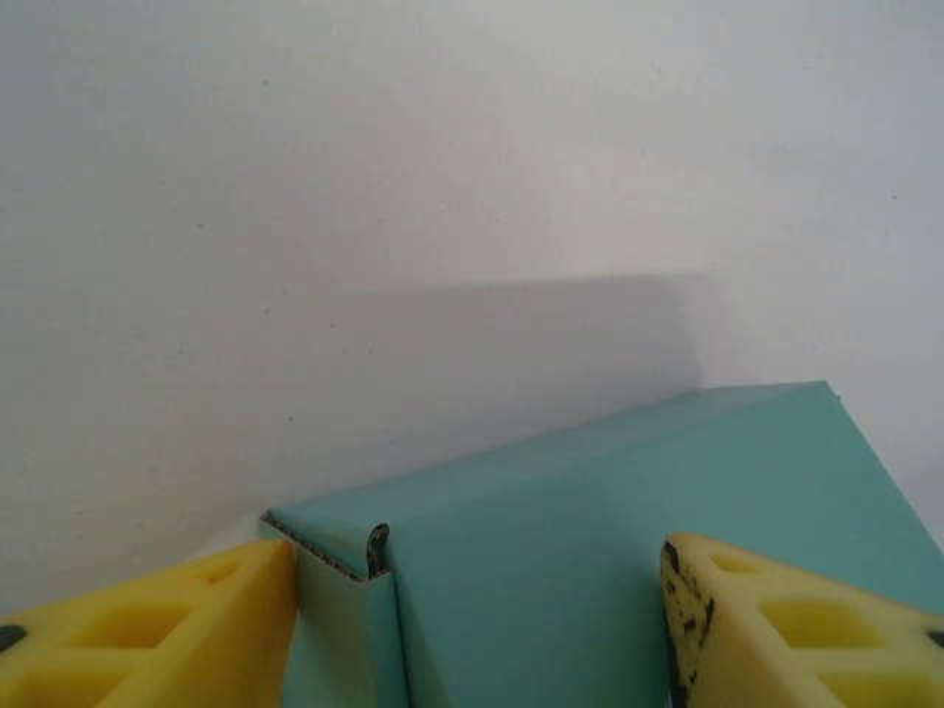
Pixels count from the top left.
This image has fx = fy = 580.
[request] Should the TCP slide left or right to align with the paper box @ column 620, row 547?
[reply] right
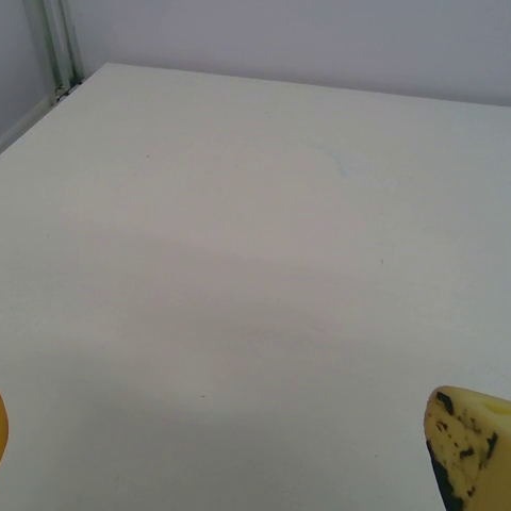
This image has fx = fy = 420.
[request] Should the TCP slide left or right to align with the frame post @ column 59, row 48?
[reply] left
